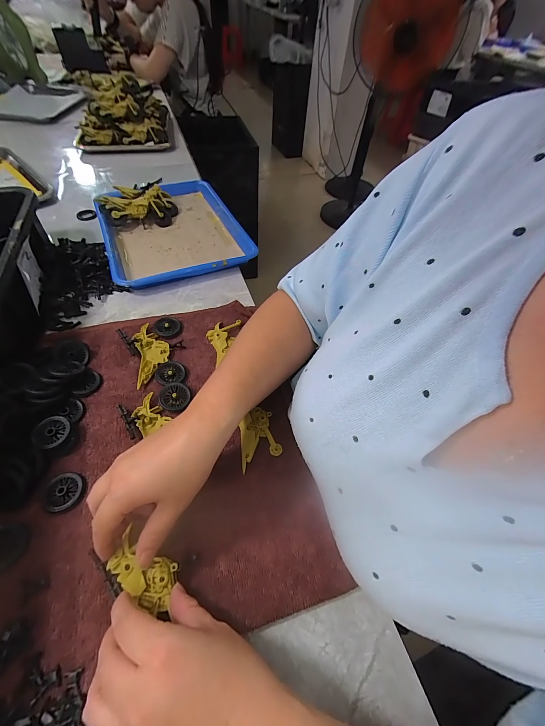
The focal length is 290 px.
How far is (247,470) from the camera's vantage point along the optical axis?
0.312 m

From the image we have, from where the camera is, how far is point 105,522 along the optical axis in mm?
222

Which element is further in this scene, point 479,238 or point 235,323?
point 235,323

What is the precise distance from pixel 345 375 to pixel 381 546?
12.5 cm

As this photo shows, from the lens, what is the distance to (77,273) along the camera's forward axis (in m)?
0.476

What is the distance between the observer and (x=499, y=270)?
0.165 metres

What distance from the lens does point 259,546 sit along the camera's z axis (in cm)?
27.6

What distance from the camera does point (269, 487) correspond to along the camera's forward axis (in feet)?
1.004

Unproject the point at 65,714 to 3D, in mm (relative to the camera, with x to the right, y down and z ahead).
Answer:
(-147, 249, 208)

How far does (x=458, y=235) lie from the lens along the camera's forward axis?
0.183 meters

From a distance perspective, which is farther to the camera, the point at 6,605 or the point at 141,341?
the point at 141,341

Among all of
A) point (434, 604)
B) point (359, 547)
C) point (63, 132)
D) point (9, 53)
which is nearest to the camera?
point (434, 604)

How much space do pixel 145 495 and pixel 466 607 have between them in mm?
221

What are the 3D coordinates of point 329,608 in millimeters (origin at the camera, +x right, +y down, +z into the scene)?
(50, 215, 256)

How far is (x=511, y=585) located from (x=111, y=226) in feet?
2.389

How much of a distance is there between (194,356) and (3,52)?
1.807 m

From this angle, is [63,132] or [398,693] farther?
[63,132]

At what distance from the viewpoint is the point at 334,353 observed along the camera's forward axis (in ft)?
0.876

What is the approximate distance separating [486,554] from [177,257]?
0.573 meters

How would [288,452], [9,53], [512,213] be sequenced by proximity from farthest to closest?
[9,53] > [288,452] > [512,213]

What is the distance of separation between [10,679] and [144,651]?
139 millimetres

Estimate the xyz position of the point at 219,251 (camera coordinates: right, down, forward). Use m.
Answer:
(-0.106, -0.221, 0.581)

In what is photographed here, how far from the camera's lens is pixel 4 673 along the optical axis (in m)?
0.217
